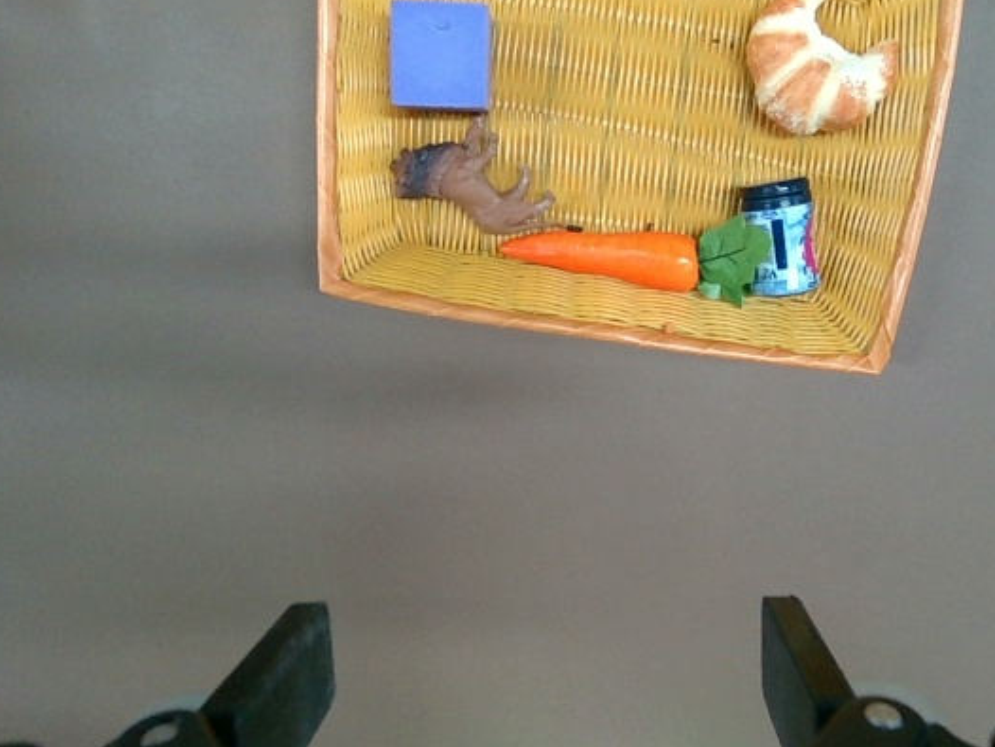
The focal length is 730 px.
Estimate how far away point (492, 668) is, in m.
0.62
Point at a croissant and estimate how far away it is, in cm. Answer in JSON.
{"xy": [814, 86], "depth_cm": 47.3}
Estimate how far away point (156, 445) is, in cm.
57.6
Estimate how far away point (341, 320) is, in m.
0.56
